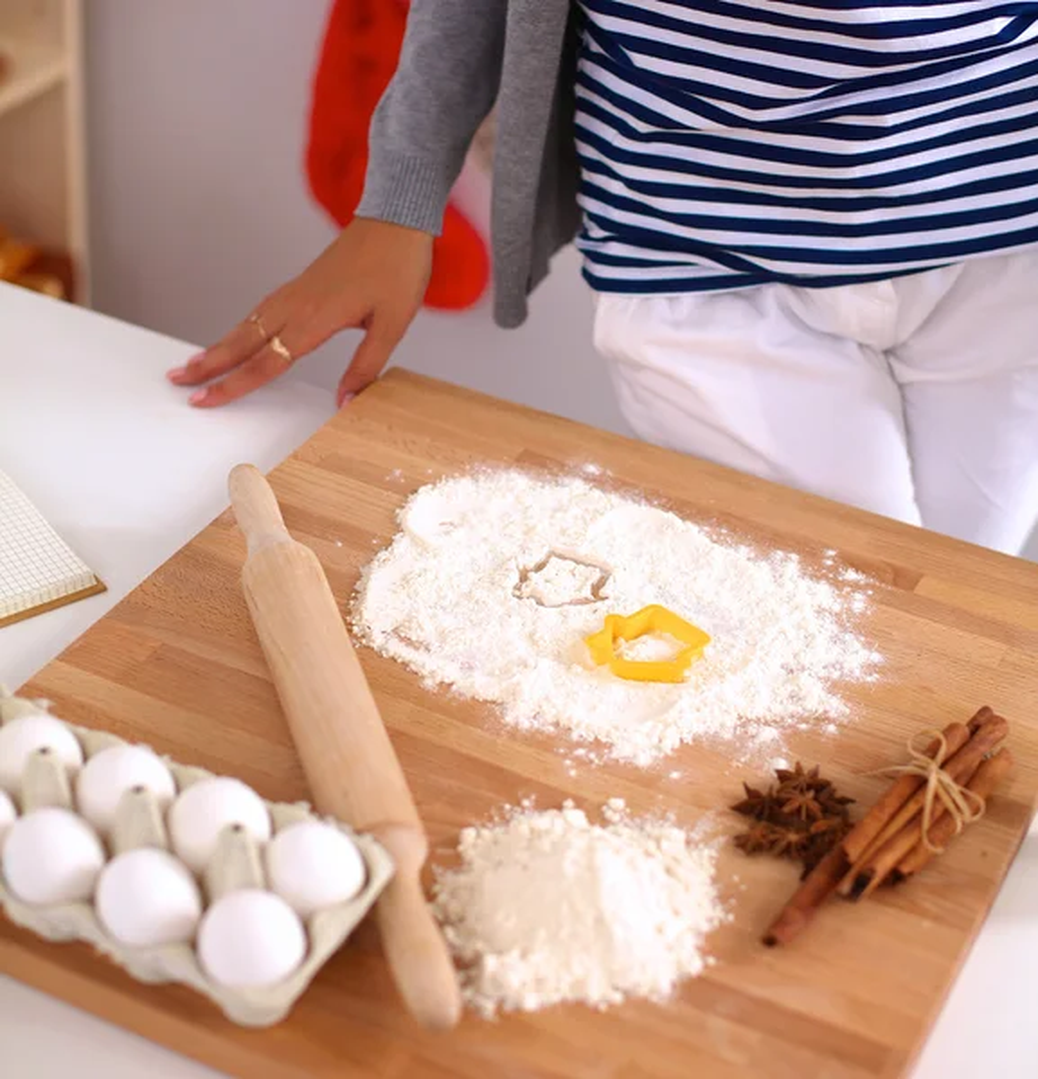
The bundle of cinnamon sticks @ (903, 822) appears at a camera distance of 99.6 cm.
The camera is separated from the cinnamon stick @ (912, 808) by 100.3 cm.
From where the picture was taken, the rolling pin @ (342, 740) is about 97.4 cm away.
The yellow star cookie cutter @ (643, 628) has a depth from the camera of 111.6 cm.
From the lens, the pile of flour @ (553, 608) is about 112.8 cm away.
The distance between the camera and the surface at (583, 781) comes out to 101.9 cm.
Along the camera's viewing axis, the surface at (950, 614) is 116.7 cm out.
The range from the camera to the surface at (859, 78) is 120.8 cm.
